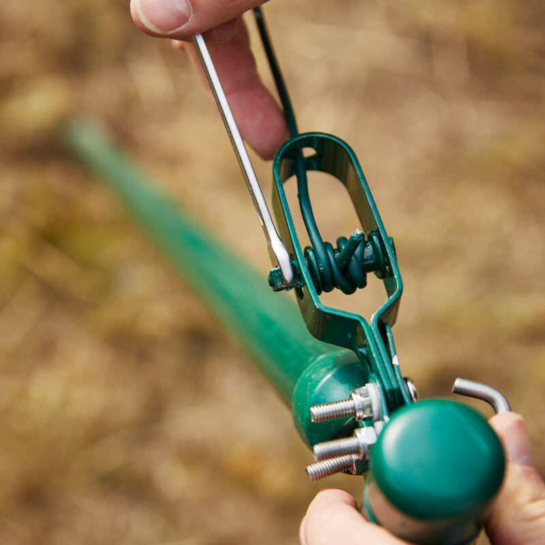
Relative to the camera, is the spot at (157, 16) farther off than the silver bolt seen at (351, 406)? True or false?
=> True
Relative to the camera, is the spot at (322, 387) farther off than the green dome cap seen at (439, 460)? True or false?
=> True
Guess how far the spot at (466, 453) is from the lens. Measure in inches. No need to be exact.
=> Approx. 9 inches
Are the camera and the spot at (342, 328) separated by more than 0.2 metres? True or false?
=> True
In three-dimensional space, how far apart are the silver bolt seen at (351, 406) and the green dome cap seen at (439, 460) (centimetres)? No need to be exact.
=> Approx. 5 centimetres
